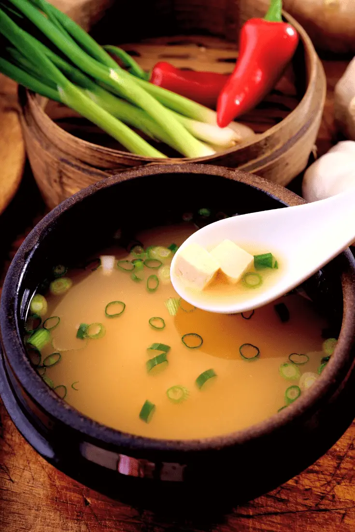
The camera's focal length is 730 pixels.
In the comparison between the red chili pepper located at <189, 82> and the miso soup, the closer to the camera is the miso soup.
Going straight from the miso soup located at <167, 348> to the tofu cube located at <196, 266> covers 3.8 cm.
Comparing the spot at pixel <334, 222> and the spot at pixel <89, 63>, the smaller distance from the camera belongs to the spot at pixel <334, 222>.
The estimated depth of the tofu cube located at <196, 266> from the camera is 30.7 cm.
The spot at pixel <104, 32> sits 48.3 cm from the camera.
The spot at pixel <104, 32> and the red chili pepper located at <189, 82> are 8.3 cm apart.
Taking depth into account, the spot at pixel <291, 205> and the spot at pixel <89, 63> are 15.8 cm apart.
